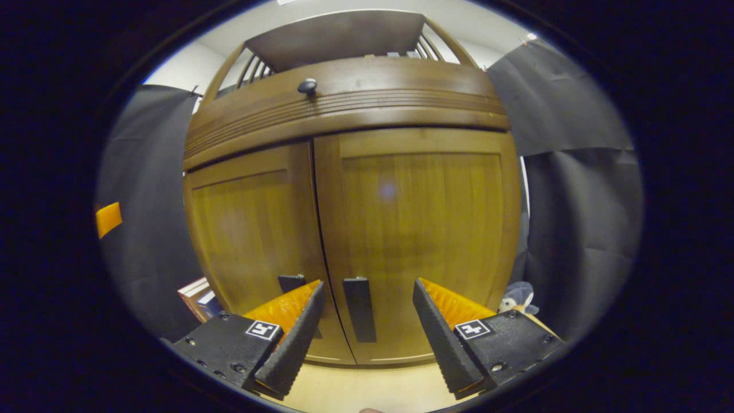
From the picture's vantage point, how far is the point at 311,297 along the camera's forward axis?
121mm

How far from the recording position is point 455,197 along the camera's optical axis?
208mm

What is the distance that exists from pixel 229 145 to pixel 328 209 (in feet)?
0.585

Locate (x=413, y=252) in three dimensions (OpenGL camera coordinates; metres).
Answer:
(0.057, -0.059, -0.222)

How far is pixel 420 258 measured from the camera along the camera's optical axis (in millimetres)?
224

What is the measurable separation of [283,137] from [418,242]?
0.223m

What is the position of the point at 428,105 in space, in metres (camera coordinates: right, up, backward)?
(0.072, 0.143, -0.178)

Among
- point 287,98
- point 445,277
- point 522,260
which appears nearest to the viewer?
point 287,98

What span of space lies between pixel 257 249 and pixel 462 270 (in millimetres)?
292

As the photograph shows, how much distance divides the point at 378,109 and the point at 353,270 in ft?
0.743

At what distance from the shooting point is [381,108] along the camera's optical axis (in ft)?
0.591

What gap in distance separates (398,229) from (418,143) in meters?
0.119

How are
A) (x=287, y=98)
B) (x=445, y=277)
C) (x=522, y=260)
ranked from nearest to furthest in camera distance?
(x=287, y=98) < (x=445, y=277) < (x=522, y=260)

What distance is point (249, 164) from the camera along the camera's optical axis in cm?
19.7

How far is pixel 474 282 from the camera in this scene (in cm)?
22.9

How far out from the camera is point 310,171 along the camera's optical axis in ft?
0.666

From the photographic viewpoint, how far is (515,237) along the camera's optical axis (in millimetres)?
211

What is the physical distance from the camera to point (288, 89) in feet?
0.588

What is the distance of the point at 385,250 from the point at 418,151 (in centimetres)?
14.2

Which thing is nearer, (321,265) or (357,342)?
(321,265)

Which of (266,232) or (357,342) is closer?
(266,232)

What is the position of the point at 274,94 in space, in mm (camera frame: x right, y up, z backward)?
(-128, 181, -179)

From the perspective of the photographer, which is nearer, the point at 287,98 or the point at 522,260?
the point at 287,98
